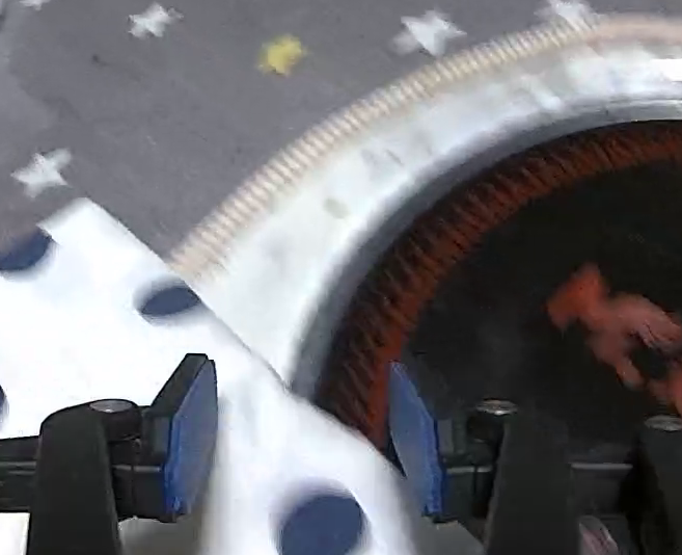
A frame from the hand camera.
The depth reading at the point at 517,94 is 28.3 centimetres.
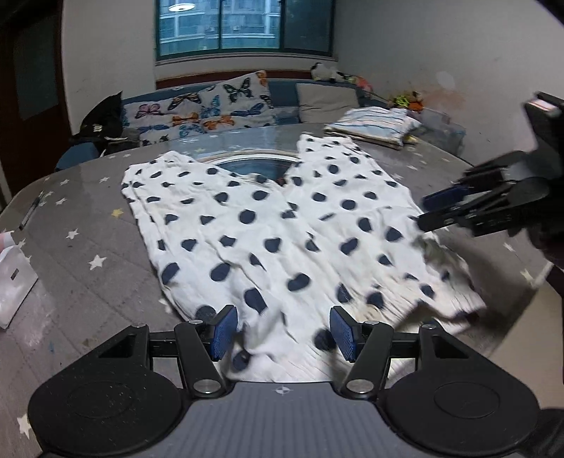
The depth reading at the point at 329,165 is 43.3 centimetres.
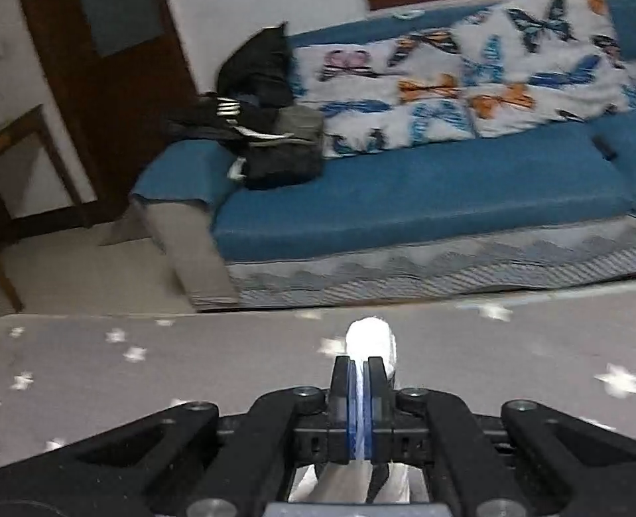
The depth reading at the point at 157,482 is 6.5 centimetres.
